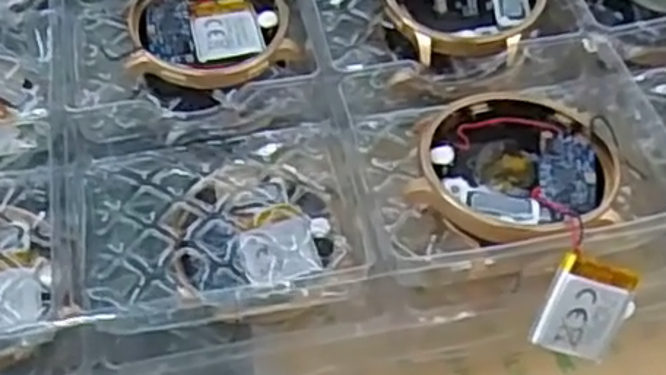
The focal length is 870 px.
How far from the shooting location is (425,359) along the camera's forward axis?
0.783 feet

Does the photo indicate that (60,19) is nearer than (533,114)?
No

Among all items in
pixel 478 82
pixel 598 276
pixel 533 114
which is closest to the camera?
pixel 598 276

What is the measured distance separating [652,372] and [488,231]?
3.01 inches

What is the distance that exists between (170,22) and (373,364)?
0.361 ft

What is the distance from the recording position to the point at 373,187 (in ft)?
0.714

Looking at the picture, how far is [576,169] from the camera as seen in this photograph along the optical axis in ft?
0.686

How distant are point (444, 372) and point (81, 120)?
11.8 cm

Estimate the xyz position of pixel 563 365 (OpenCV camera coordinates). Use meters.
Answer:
(0.061, 0.047, 0.242)

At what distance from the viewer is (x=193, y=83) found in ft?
0.765

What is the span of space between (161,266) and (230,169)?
0.033m

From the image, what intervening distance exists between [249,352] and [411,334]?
0.145 ft

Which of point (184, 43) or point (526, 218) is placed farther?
point (184, 43)

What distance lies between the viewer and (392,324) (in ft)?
0.791

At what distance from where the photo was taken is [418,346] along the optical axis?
0.240m

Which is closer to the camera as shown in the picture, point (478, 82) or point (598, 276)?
point (598, 276)

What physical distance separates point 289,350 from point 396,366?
0.029 m

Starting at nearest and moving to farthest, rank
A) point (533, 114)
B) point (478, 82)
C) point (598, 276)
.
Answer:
1. point (598, 276)
2. point (533, 114)
3. point (478, 82)

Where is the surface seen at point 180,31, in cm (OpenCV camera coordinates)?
(-4.3, -4.4, 24.1)

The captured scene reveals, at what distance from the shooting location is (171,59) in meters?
0.235

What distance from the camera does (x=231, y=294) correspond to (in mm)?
198

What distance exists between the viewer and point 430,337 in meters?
0.241

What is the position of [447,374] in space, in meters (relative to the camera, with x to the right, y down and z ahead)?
(0.030, 0.049, 0.237)
